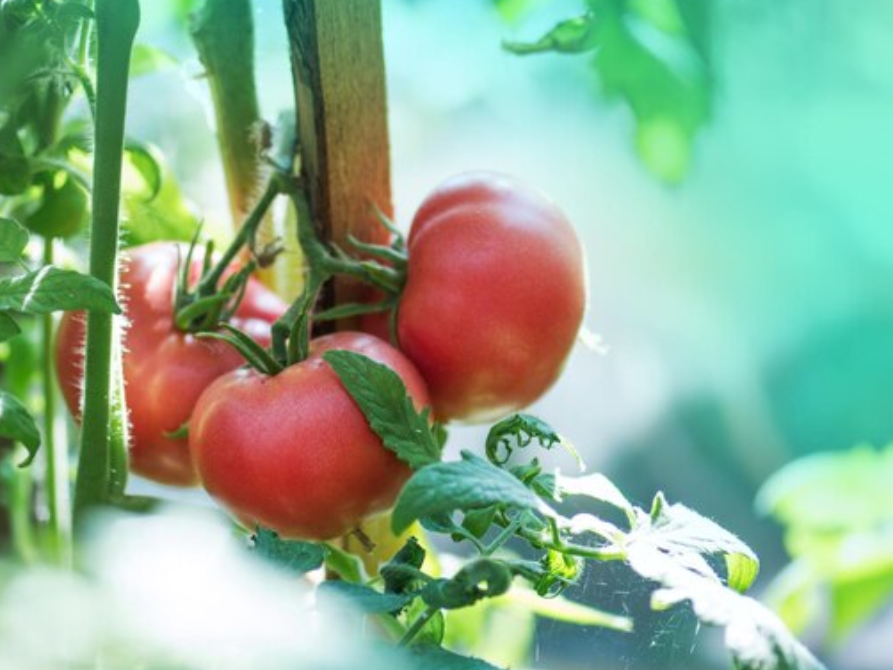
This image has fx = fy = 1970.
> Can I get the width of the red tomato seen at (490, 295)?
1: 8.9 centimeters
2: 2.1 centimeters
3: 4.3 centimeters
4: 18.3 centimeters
1: 8.9 centimeters
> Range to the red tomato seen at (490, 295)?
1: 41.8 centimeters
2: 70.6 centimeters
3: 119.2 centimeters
2: 70.6 centimeters
